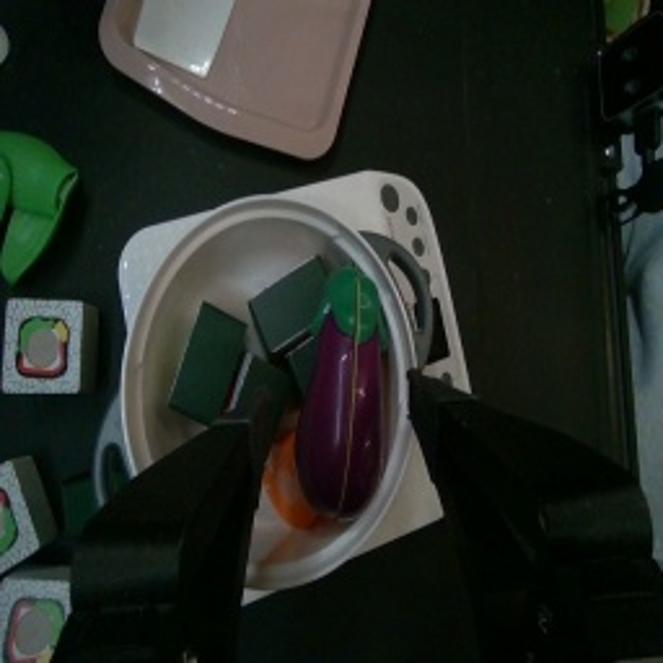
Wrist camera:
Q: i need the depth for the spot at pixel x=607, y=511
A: 7.2 centimeters
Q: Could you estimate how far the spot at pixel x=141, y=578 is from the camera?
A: 6.8 centimeters
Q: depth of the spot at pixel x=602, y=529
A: 7.1 centimeters
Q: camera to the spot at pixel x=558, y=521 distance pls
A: 7.1 centimeters
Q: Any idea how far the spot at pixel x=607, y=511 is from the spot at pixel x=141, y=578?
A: 8.2 centimeters
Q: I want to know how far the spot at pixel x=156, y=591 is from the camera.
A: 6.9 centimeters
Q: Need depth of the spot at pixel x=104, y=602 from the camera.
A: 6.8 centimeters
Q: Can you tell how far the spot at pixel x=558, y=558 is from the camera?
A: 7.1 centimeters
